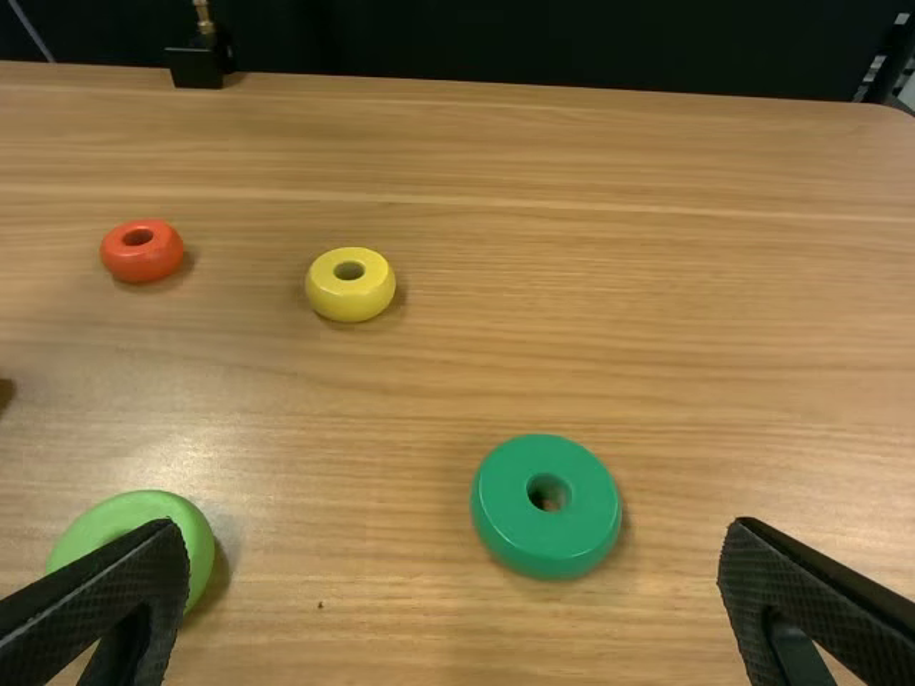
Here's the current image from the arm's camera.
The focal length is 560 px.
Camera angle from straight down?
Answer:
About 45 deg.
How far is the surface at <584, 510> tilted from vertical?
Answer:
About 89 deg.
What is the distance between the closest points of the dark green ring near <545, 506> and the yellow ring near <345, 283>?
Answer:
About 11.0 centimeters.
